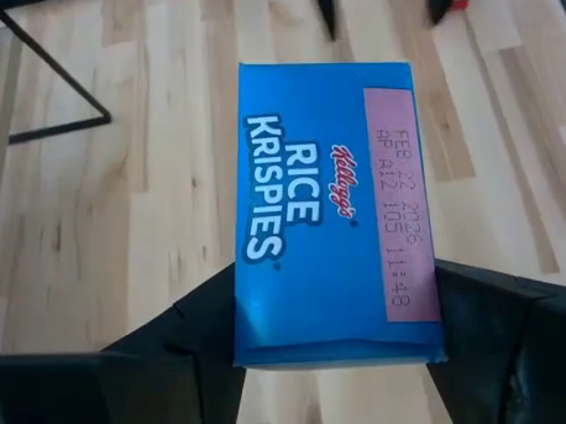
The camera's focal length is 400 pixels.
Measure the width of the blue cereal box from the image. Around 42 mm.
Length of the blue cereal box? Around 71 mm.
